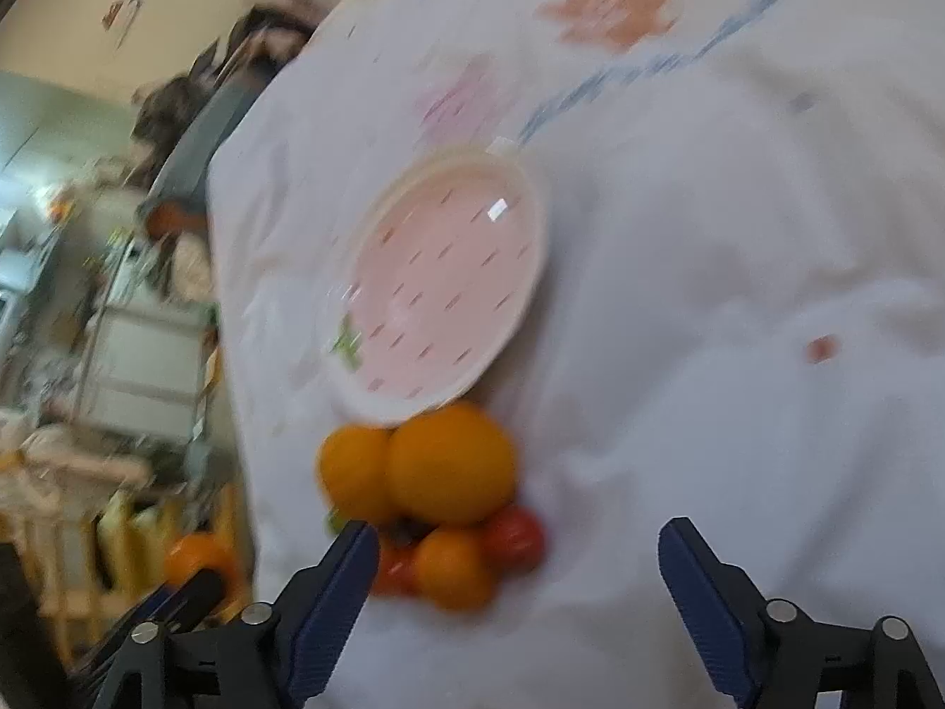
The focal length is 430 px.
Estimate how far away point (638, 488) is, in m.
0.164
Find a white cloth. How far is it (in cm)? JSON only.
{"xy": [843, 140], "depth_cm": 12.6}
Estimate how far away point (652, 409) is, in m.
0.171
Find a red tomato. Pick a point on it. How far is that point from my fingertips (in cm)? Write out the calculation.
Where the fingertips would meet: pixel (523, 529), depth ≈ 12.9 cm
Red tomato: pixel (510, 534), depth ≈ 17.9 cm
Ahead = object depth - fingertip depth = 17.9 - 12.9 = 5.0 cm
Right of the fingertips ≈ -0.5 cm
Down from the fingertips ≈ 1.6 cm
Total distance = √(ahead² + right² + down²) = √(5.0² + (-0.5)² + 1.6²) = 5.3 cm
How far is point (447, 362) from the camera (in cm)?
25.2
